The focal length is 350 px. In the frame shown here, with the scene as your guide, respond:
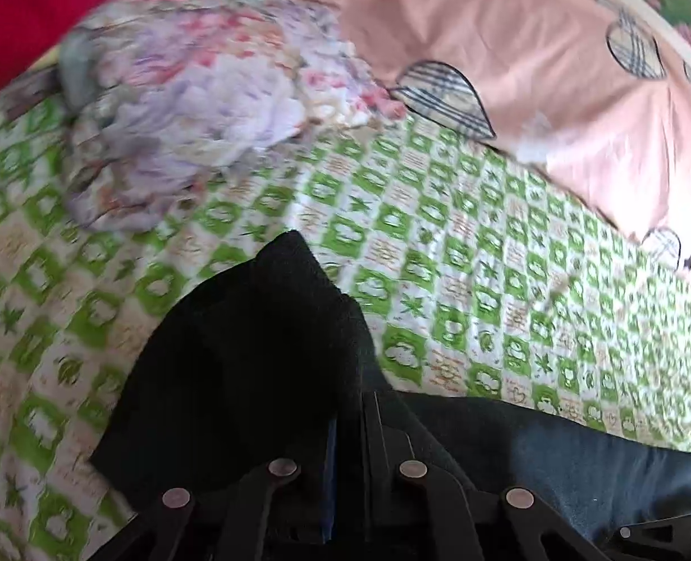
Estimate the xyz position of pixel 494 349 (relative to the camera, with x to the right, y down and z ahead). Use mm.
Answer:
(144, 64, 306)

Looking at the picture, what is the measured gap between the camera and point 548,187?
492mm

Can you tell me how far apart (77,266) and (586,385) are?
1.701 feet

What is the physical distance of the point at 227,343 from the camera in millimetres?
134

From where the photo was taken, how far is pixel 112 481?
0.443 feet

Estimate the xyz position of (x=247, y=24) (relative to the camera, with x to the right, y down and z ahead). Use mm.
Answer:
(-110, -296, 305)

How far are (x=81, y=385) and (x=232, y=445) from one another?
124mm

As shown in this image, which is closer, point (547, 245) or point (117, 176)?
point (117, 176)

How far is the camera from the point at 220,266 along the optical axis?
0.881 ft

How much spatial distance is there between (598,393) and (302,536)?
1.334ft

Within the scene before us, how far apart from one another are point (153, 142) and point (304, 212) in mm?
163

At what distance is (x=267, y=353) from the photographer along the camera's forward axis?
4.91 inches

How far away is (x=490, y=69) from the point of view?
0.427 meters

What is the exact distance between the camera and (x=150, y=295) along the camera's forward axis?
228 millimetres

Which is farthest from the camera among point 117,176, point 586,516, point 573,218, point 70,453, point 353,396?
point 573,218

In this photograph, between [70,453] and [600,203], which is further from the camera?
[600,203]

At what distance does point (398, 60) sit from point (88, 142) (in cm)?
45.3

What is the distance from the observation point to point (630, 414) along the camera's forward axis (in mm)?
304

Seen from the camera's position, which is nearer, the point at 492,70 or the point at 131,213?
the point at 131,213

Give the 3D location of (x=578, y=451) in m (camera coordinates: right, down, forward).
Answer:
(0.203, 0.143, 0.221)

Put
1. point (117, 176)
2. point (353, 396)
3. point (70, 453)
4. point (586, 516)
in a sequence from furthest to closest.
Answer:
point (117, 176) → point (586, 516) → point (70, 453) → point (353, 396)

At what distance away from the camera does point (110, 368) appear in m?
0.184

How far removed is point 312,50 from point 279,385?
43.6cm
